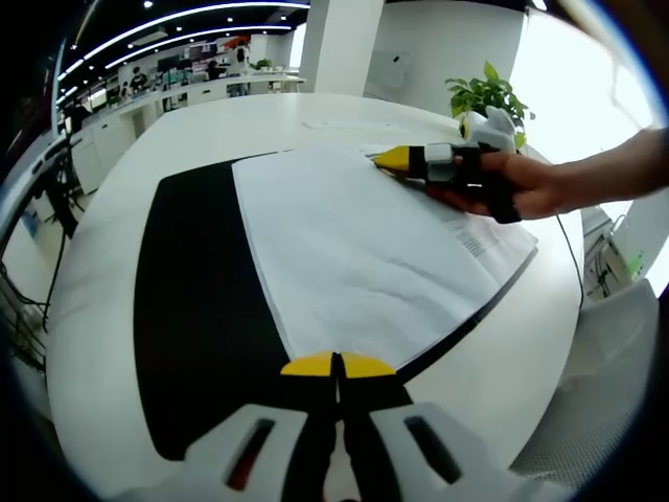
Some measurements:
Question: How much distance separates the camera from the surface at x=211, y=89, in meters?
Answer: Close to 1.40 m.

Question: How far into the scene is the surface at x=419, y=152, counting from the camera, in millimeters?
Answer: Somewhere near 223 mm.

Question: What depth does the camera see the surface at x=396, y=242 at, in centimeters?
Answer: About 19 cm from the camera.

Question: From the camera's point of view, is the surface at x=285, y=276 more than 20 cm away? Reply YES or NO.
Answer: NO.

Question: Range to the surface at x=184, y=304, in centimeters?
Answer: 12 cm or so.

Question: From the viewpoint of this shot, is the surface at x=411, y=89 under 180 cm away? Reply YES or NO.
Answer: NO.

